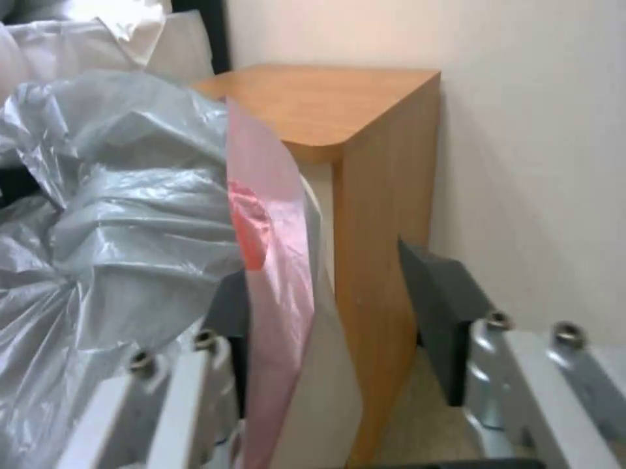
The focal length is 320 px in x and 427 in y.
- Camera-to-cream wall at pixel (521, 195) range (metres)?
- 0.502 meters
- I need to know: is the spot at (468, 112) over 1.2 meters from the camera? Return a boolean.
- false
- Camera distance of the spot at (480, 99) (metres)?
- 0.489 meters
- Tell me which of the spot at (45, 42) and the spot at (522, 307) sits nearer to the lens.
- the spot at (45, 42)
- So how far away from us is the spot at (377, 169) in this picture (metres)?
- 0.349 meters
